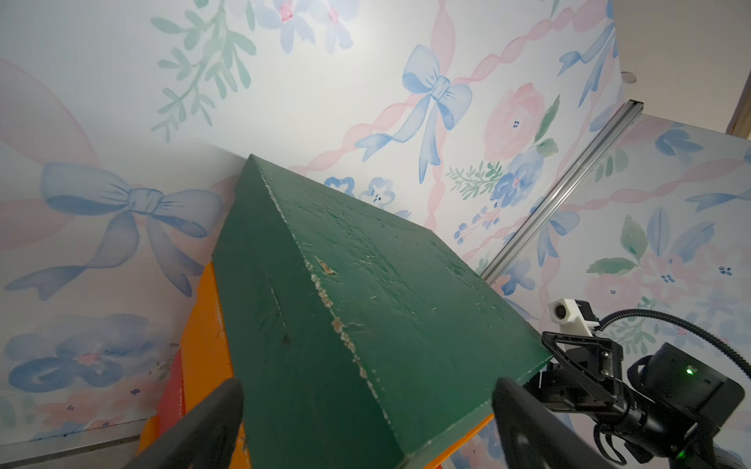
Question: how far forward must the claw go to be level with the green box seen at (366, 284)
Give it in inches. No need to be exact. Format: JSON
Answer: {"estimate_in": 3}

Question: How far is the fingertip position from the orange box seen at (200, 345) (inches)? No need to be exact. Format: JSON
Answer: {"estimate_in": 9}

